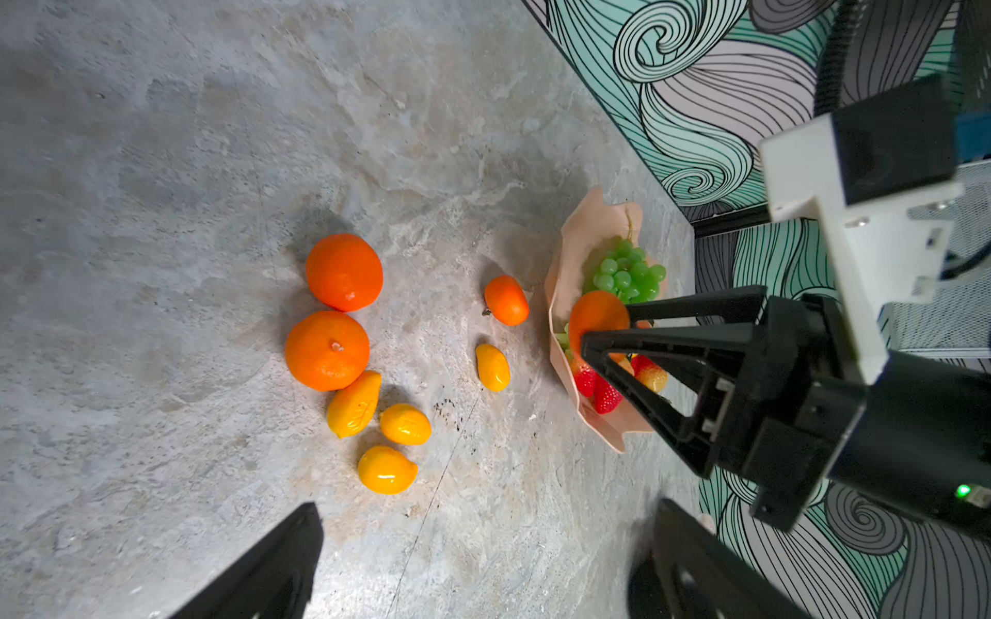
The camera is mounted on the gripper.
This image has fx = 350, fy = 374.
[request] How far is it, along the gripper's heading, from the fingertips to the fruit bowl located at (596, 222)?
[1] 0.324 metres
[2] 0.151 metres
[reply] 1
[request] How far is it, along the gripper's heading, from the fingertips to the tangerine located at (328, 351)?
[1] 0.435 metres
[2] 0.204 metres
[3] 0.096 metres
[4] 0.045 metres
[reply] 3
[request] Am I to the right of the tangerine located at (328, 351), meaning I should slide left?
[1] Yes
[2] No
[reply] 1
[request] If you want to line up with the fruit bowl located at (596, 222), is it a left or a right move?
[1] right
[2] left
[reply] 1
